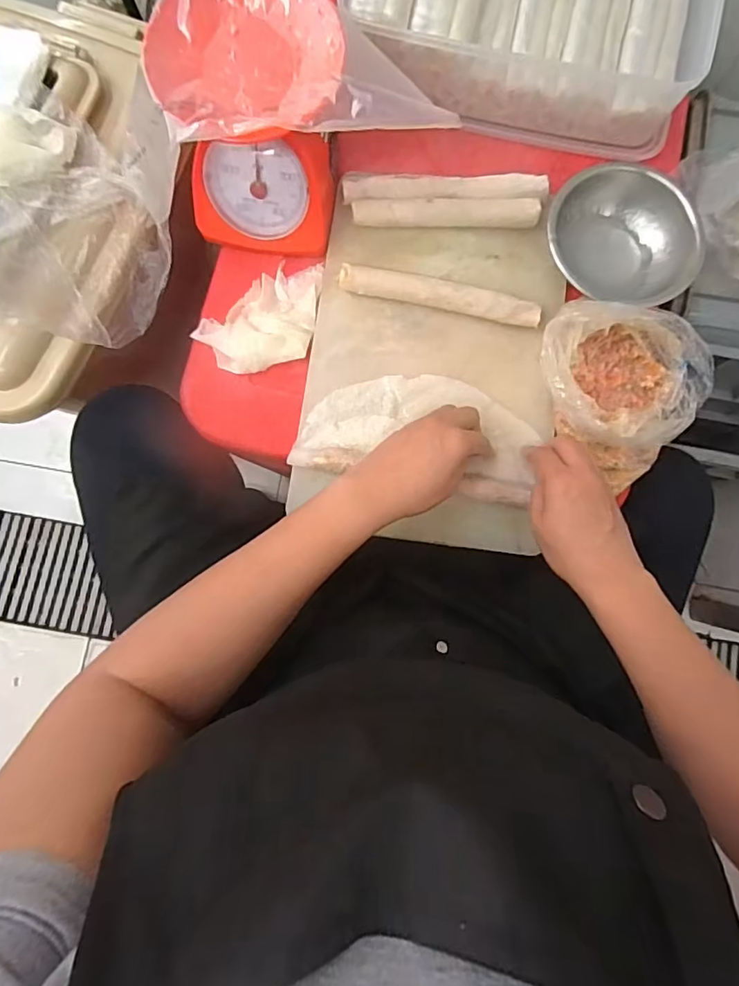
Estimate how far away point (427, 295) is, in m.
0.544
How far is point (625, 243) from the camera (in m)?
0.519
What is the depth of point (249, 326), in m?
0.552
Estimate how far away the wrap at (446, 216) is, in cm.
56.9
